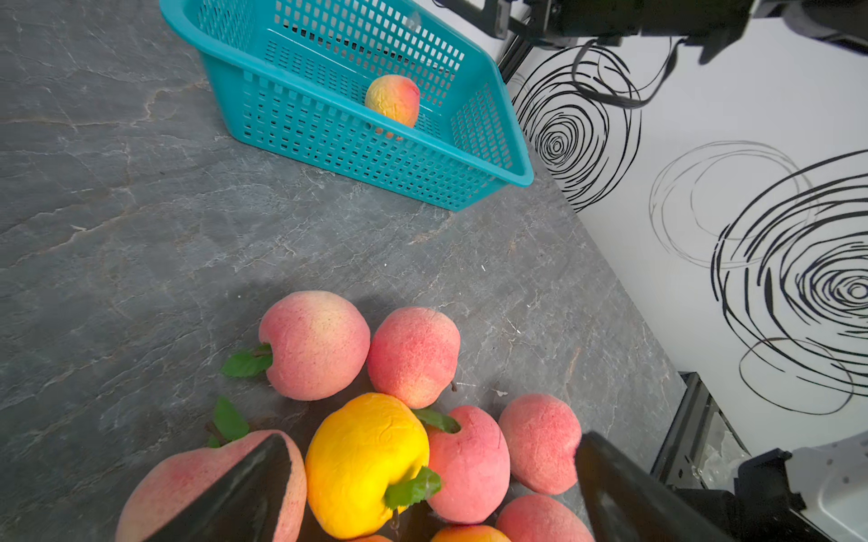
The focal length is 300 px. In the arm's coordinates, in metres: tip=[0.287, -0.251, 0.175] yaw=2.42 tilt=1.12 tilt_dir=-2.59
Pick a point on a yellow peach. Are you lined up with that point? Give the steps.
Yellow peach: at (366, 464)
Spot straight below the gripper: (331, 462)
Error right in the picture ≈ 0.019 m
Error up in the picture ≈ -0.001 m
Picture right, in the arm's axes = (cos(yaw), sin(yaw)) = (cos(2.42), sin(2.42)) = (-0.751, 0.661)
Picture up, in the arm's axes = (-sin(yaw), cos(yaw)) = (-0.661, -0.751)
Move = error right * picture right + error up * picture up = 0.019 * (-0.751, 0.661) + (-0.001) * (-0.661, -0.751) = (-0.014, 0.013) m
Target = tip + move = (0.287, -0.251) + (-0.014, 0.013) = (0.273, -0.238) m
Length of the move = sqrt((-0.014)^2 + 0.013^2) = 0.019 m
Lined up (within 0.02 m)? 0.019 < 0.02, so yes
